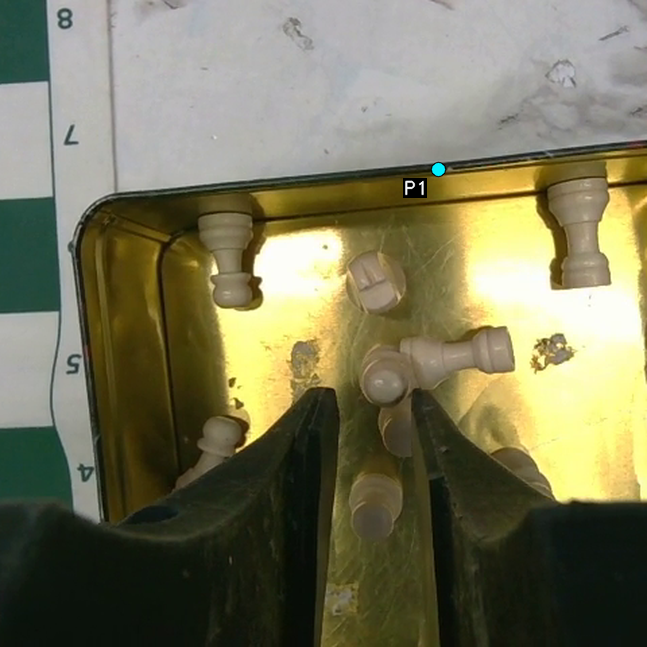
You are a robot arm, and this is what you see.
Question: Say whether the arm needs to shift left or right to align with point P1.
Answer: right

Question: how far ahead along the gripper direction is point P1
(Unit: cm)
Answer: 3.1 cm

